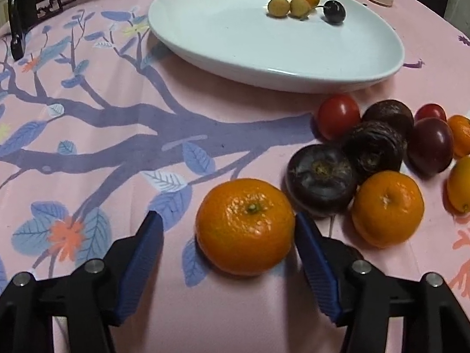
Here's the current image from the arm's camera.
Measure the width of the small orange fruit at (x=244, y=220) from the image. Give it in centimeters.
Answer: 4.2 cm.
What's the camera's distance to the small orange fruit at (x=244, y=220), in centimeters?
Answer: 10.3 cm.
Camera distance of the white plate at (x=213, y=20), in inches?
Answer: 10.3 in.
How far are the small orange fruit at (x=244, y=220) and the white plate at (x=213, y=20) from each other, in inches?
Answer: 9.1 in.
